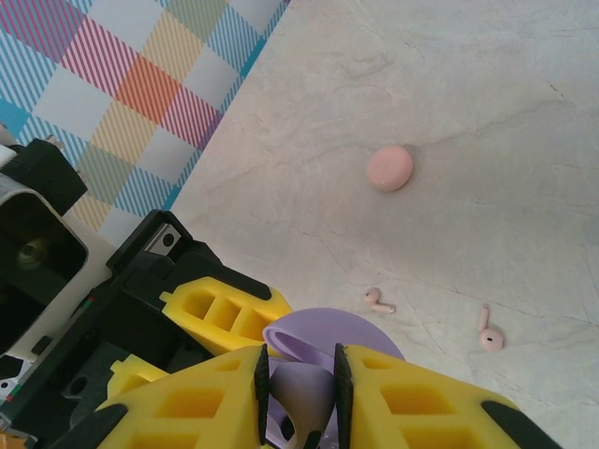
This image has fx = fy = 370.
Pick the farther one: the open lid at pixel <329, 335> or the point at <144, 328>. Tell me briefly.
The point at <144, 328>, it's more distant.

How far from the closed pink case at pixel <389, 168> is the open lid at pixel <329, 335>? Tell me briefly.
Close to 0.297 meters.

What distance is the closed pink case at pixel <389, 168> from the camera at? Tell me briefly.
Roughly 0.372 meters from the viewpoint.

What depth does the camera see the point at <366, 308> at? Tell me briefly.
Its depth is about 0.352 meters.

